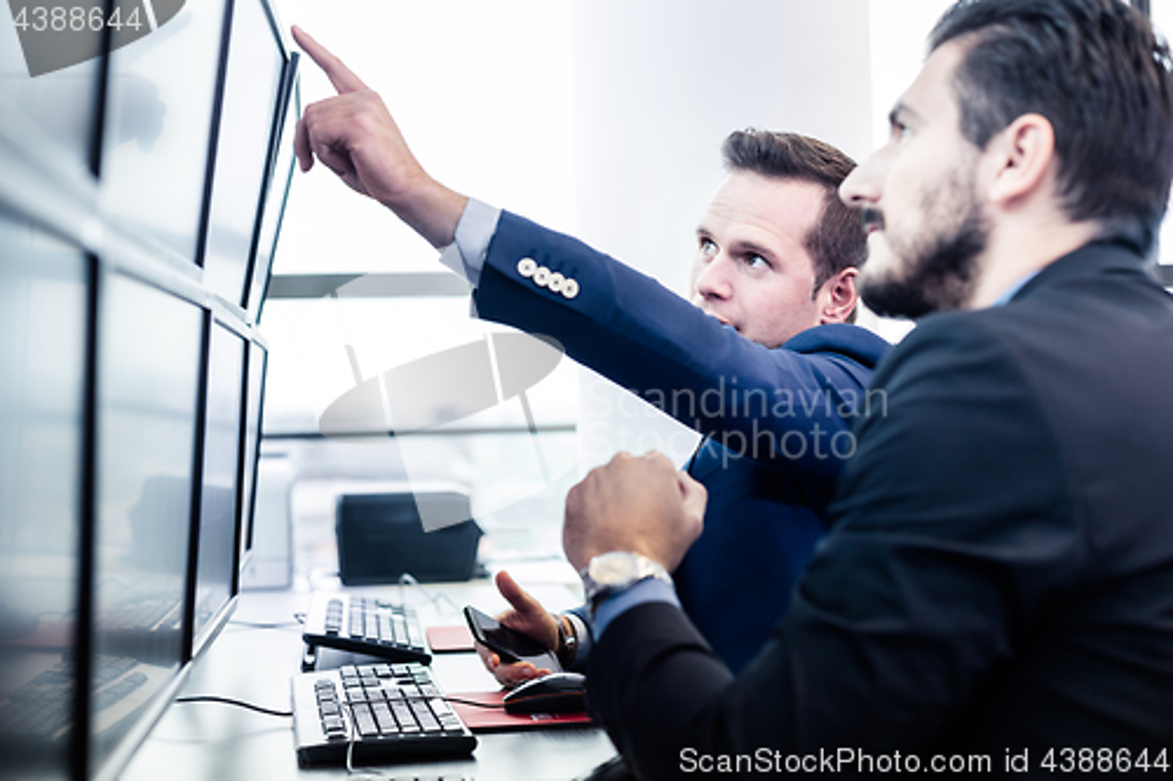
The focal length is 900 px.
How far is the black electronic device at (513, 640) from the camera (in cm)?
136.4
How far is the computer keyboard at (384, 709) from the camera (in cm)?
106.4
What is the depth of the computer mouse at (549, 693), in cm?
118.2
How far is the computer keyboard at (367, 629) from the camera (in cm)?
155.9
